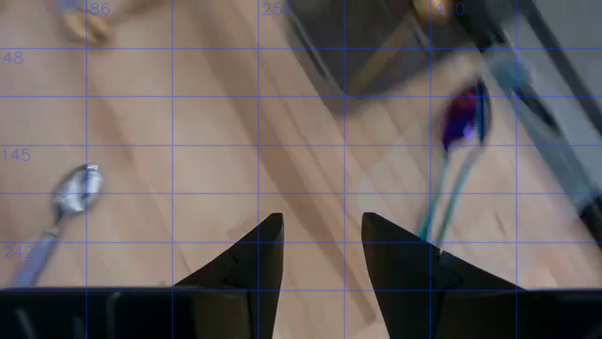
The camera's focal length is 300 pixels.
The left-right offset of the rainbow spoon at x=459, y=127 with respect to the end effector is 154 millimeters right.
